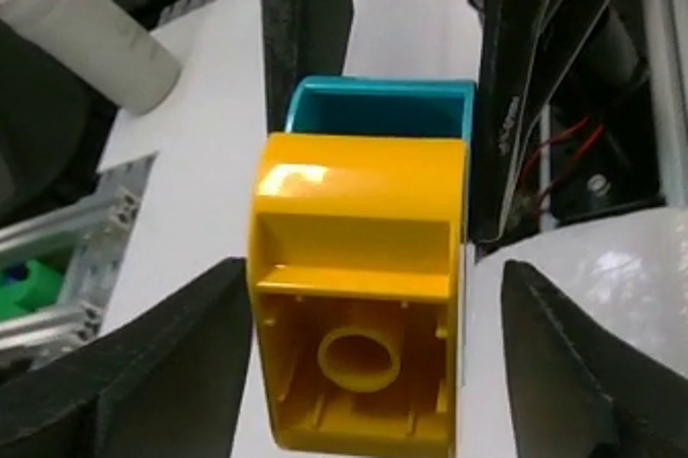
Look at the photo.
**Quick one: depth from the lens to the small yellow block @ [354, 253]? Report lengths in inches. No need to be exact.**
I'd say 5 in.

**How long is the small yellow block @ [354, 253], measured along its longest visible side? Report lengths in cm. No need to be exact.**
Around 5 cm, longest side.

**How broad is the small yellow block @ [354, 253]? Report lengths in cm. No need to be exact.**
I'd put it at 3 cm.

